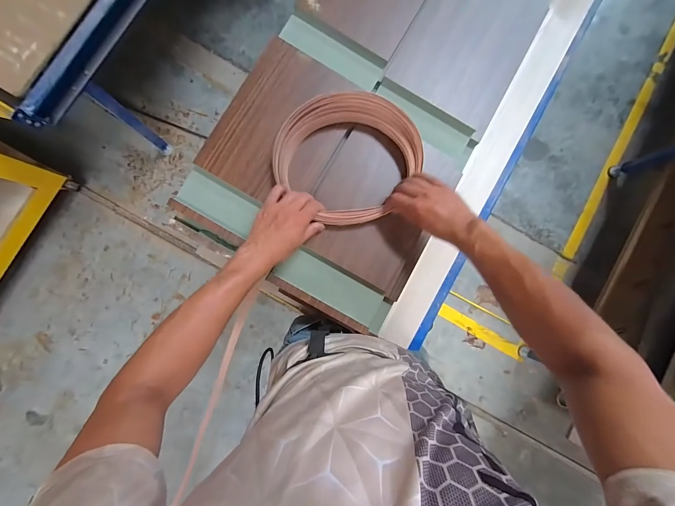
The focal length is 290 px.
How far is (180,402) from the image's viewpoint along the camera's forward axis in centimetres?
124.8

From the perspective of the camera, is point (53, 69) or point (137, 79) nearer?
point (53, 69)

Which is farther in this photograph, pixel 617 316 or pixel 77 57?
pixel 617 316

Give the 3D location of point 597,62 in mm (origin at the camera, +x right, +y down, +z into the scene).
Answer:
(1301, -952, 1440)

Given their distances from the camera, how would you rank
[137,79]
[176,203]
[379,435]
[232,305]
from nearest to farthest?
[379,435]
[232,305]
[176,203]
[137,79]

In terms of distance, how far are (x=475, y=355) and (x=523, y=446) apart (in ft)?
1.52

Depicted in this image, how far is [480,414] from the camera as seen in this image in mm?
1334

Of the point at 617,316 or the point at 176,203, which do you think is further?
the point at 617,316

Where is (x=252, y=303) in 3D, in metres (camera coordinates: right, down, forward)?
(-0.385, 0.231, 1.310)

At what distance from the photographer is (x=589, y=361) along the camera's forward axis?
0.28 meters

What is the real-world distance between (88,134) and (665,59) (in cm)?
286.3

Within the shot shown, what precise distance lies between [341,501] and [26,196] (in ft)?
5.08

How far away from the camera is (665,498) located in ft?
0.61

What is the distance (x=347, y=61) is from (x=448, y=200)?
1.198ft

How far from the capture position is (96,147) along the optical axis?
1346mm

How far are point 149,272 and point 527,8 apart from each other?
5.056 feet

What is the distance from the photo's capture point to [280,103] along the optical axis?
0.56 m

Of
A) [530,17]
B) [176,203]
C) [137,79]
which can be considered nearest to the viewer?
[176,203]

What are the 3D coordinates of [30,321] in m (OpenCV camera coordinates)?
(-1.314, 0.294, 1.233)

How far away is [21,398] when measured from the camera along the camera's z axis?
1205mm

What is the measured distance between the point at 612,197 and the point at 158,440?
1964mm

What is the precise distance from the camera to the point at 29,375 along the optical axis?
3.955 feet

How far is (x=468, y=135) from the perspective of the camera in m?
0.59
